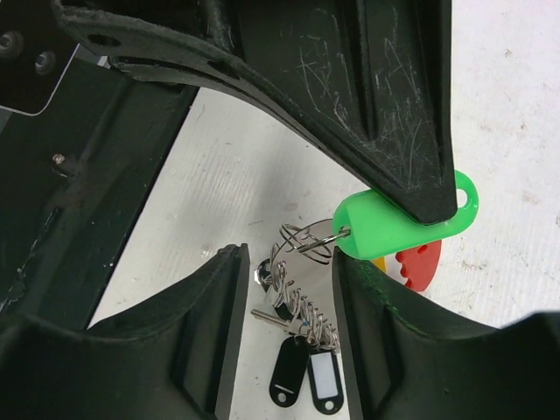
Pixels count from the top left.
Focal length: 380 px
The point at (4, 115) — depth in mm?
322
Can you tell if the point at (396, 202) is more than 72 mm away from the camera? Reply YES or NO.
YES
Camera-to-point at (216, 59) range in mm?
100
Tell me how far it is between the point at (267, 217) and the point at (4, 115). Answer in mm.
235
